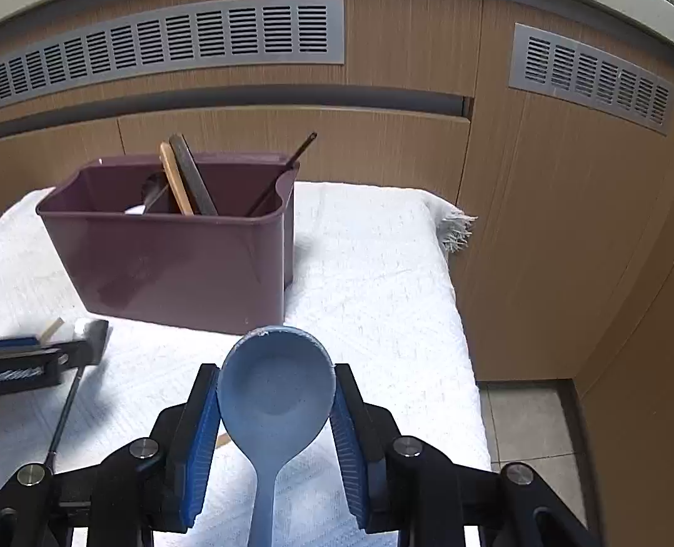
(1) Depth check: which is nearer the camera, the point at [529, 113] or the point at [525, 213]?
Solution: The point at [529, 113]
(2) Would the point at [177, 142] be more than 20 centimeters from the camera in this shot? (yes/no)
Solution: Yes
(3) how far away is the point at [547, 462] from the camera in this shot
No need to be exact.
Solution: 68 centimeters
